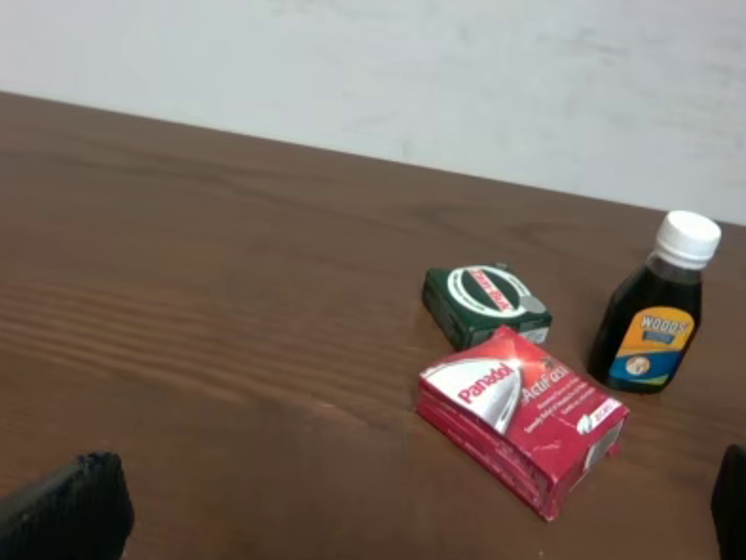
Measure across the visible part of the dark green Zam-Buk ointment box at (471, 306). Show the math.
Physical span ≈ 7.2 cm
Opposite edges: (430, 309), (542, 303)
Span in pixels = √((542 - 430)² + (309 - 303)²) = 112 px
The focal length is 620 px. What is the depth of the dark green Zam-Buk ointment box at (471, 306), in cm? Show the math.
Depth = focal length × physical span / span in pixels = 620 × 7.2 / 112 = 39.9 cm
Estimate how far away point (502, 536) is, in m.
0.277
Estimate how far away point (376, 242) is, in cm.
48.2
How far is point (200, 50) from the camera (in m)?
0.583
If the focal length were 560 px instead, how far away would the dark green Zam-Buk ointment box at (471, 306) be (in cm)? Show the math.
Depth = focal length × physical span / span in pixels = 560 × 7.2 / 112 = 36.0 cm
